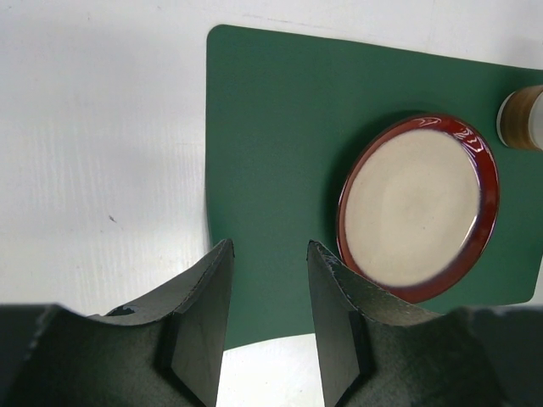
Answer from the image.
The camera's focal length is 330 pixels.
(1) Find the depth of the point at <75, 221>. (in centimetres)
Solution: 27.2 cm
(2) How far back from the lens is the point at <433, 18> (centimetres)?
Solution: 32.2 cm
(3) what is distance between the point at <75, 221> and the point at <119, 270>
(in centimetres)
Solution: 5.5 cm
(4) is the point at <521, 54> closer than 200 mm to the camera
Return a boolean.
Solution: false
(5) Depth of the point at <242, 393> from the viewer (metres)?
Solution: 0.355 m
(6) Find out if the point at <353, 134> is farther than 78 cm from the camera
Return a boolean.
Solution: false
